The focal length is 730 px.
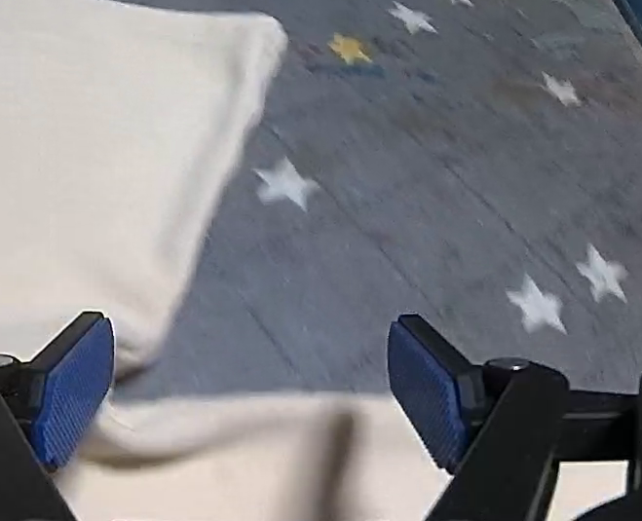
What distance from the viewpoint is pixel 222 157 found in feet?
0.804

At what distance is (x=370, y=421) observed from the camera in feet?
0.671

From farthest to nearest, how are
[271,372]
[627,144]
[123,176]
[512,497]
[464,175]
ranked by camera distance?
[627,144] > [464,175] > [123,176] > [271,372] > [512,497]

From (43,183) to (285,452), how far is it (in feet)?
0.380

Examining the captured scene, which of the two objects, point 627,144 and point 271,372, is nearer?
point 271,372

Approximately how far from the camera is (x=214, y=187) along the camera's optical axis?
0.235 meters

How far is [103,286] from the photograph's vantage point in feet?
0.660

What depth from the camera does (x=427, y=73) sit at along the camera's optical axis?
337 millimetres

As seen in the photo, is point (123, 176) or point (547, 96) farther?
point (547, 96)

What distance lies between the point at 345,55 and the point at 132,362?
195 mm

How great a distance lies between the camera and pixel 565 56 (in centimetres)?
38.9

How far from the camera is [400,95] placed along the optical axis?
31.8 centimetres

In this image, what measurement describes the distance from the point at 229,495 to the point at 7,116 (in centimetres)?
15.6

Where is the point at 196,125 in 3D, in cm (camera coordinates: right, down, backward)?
(-4.5, -4.9, -25.7)

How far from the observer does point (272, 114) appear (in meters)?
0.287

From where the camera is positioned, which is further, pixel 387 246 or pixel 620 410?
pixel 387 246

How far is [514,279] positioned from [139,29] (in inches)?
7.24

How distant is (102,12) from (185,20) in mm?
37

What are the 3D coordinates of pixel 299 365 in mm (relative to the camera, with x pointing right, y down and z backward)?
(-6, 31, -213)

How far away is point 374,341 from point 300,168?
0.077 meters

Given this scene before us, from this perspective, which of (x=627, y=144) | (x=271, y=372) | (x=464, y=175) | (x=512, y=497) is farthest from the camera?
(x=627, y=144)

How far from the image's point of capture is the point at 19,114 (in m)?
0.242

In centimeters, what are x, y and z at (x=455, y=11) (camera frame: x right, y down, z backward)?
(7.9, -13.9, -39.2)
